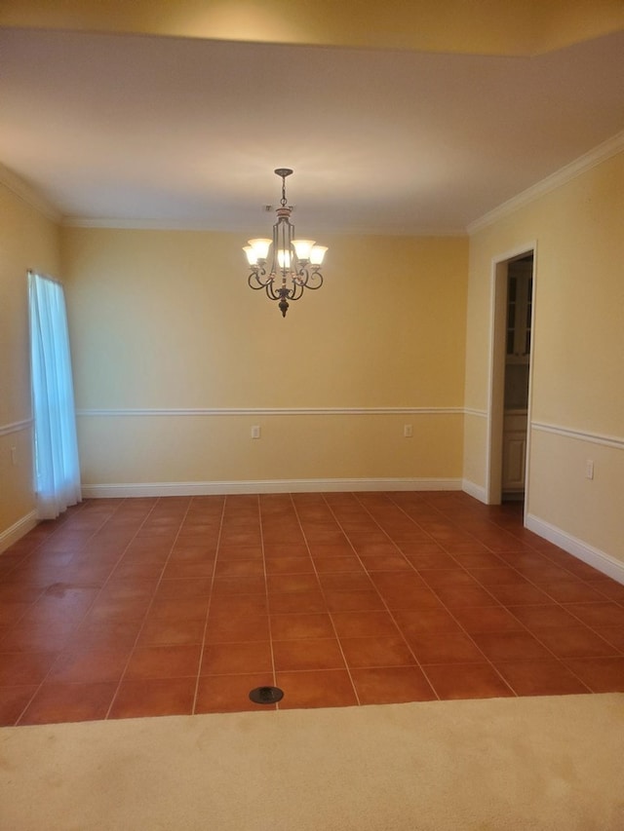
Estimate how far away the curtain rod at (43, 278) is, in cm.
462.1
